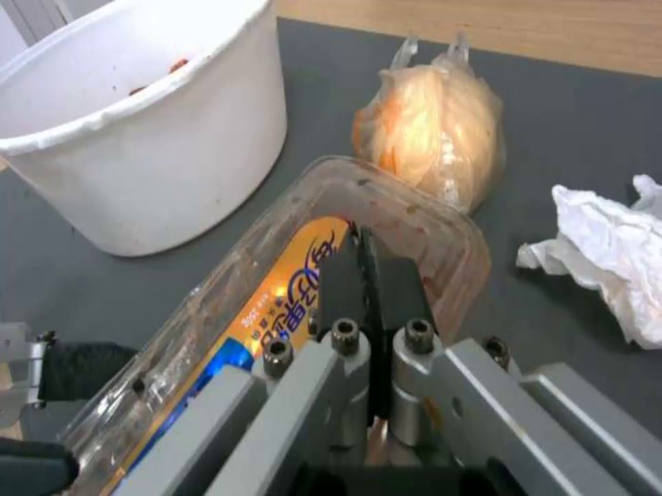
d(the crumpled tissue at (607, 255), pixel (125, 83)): 40.4cm
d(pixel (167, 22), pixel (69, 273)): 21.2cm
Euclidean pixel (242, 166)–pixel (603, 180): 23.4cm
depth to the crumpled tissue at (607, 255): 13.4cm
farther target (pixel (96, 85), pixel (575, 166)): pixel (96, 85)
